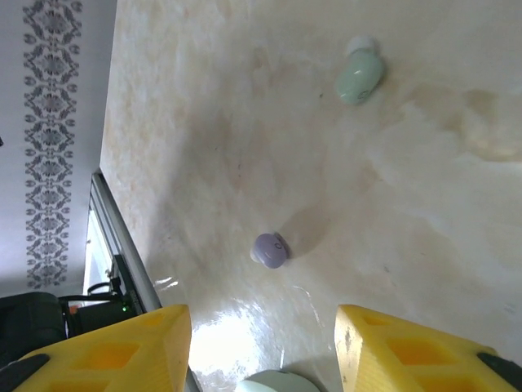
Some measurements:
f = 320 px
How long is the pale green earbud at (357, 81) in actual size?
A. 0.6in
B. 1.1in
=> B.
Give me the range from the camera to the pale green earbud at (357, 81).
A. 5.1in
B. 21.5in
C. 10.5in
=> A.
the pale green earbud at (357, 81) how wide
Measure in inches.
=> 0.6in
